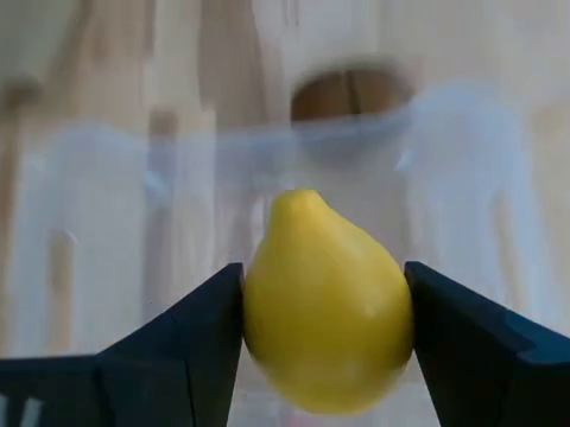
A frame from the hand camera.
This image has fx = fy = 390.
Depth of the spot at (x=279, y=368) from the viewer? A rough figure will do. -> 0.09 meters
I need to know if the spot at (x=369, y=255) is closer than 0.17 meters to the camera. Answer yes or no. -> yes
